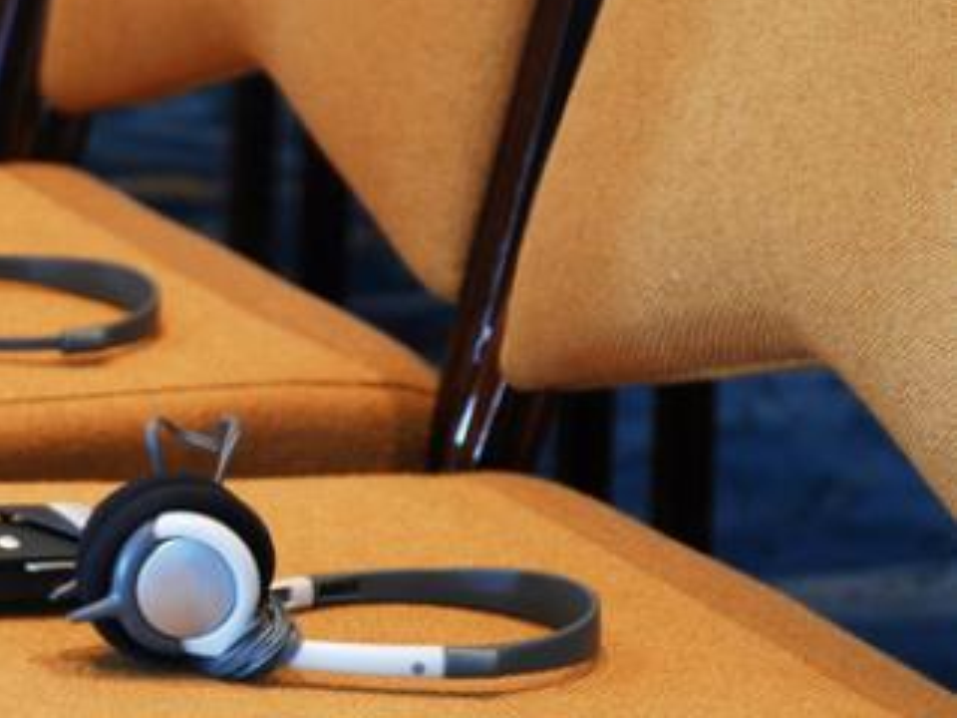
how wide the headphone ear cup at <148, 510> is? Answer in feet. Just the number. 0.2
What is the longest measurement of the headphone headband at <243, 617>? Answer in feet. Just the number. 0.5
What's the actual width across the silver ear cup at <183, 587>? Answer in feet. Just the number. 0.2
